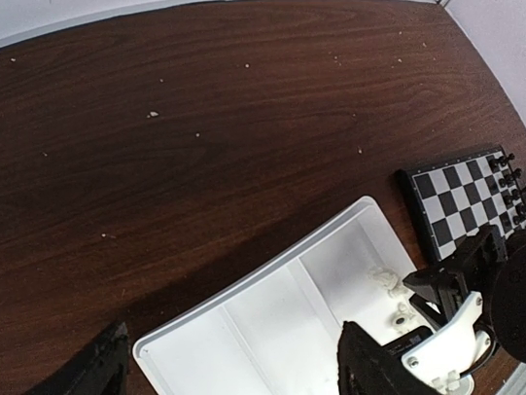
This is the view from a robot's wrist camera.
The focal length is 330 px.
<question>Test item: indicate whether the white plastic tray @ (263, 337) is located left or right of the gripper.</question>
<answer>Right.</answer>
<question>How far ahead of the fingertips, along the gripper's axis, is the white plastic tray @ (263, 337)? A rough figure will do. Write numbers in words.</question>
<answer>Thirteen centimetres.</answer>
